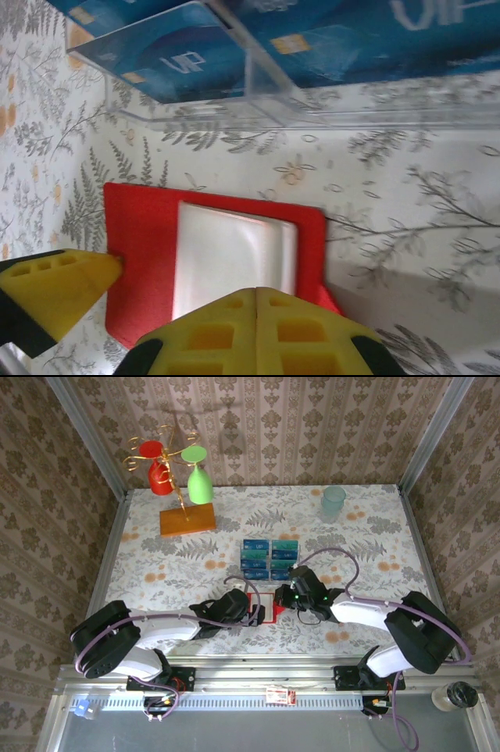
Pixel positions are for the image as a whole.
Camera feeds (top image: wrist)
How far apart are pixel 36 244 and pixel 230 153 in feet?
0.891

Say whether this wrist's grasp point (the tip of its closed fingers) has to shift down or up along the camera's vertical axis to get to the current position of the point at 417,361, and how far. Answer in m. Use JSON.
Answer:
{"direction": "down", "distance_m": 0.024}

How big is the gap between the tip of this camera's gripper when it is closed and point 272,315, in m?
0.022

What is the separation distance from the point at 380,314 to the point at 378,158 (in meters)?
0.057

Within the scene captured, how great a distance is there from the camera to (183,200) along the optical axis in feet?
0.557

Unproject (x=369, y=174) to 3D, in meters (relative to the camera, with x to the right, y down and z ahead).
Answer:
(0.043, -0.005, 0.113)

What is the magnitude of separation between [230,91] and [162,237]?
0.094 meters

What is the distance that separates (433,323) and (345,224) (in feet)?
0.141

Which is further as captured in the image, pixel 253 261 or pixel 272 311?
pixel 253 261

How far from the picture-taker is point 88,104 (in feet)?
0.802

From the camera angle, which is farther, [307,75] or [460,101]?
[307,75]

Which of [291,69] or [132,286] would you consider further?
[132,286]

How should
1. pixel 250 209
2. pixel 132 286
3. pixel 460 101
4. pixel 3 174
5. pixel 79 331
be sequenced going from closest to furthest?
pixel 460 101
pixel 250 209
pixel 132 286
pixel 79 331
pixel 3 174

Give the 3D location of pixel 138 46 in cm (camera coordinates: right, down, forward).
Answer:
(-4.6, -5.7, 12.3)

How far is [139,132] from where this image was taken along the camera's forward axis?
20.1cm

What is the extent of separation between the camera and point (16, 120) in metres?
0.348

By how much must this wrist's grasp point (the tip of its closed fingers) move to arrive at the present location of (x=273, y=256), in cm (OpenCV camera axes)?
(0.8, -0.6, 3.5)

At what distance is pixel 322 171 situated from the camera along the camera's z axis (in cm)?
12.4

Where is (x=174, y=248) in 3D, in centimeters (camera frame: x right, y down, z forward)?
(-4.5, 3.5, 17.5)

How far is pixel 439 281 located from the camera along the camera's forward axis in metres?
0.099

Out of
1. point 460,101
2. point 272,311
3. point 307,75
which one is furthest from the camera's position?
point 307,75

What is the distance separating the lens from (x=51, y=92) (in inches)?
11.41

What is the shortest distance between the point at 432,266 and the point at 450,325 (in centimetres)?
1.9

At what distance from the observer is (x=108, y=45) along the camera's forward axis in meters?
0.128

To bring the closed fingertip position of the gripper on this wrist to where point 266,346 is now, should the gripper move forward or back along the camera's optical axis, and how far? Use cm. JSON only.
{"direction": "back", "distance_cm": 3.4}

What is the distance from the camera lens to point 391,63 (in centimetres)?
9.7

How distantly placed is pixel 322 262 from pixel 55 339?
0.599 feet
